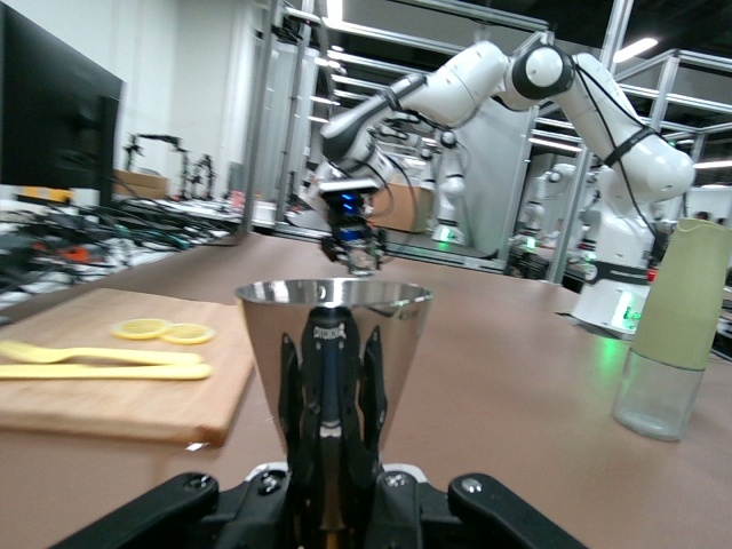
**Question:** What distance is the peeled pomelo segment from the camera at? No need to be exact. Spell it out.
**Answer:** no peeled pomelo segment in view

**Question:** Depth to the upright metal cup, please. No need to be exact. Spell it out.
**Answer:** ten centimetres

